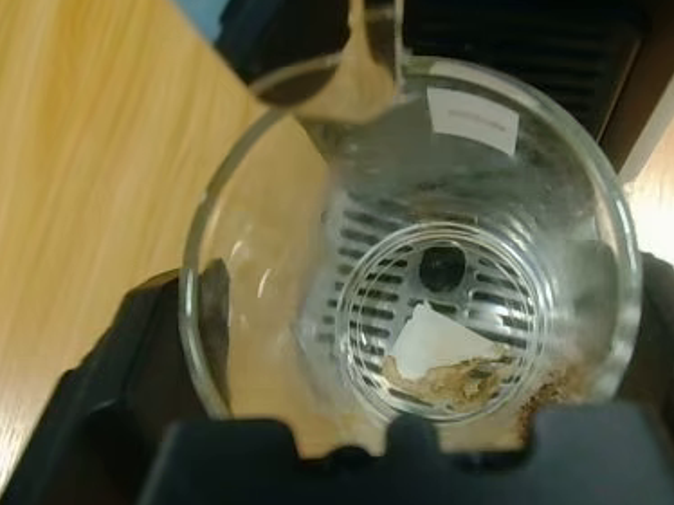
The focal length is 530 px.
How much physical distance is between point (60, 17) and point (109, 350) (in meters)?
0.231

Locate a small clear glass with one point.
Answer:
(413, 260)

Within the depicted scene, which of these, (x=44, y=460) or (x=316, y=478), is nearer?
(x=316, y=478)

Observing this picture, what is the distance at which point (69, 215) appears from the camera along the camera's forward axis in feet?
0.788

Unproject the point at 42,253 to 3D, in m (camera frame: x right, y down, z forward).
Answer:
(-0.121, 0.001, 0.239)

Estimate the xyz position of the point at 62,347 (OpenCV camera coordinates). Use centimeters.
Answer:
(-10.8, 3.8, 22.5)

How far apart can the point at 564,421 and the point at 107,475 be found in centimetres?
6.8

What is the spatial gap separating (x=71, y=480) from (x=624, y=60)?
0.344 feet

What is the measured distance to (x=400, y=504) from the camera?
4.8 cm

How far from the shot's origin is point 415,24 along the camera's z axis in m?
0.092

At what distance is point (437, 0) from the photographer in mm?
86

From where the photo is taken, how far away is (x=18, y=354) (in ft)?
0.752

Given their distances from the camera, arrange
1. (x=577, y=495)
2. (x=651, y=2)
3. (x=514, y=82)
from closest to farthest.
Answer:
(x=577, y=495) < (x=651, y=2) < (x=514, y=82)

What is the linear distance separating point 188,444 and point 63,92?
24.1 centimetres

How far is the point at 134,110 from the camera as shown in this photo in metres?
0.244

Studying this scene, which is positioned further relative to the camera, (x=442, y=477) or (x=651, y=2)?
(x=651, y=2)

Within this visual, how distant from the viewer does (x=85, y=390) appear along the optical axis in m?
0.085

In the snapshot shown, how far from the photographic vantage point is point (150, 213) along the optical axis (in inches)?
9.02
